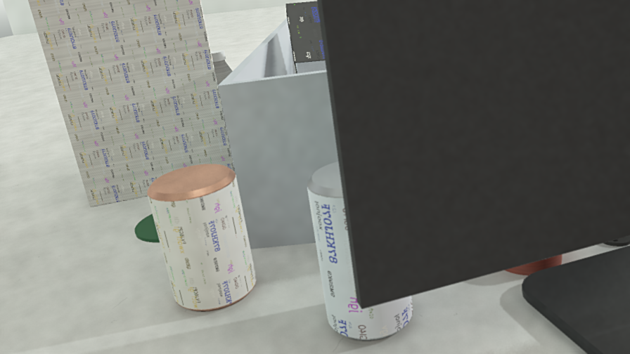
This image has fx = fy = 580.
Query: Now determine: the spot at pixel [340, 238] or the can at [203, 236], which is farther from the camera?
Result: the can at [203, 236]
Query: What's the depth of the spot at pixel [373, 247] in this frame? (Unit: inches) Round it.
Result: about 12 inches
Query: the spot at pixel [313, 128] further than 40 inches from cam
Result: nope
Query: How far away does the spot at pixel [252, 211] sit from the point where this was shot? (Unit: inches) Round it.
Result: about 23 inches
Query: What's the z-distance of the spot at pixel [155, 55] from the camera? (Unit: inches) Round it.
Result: about 28 inches
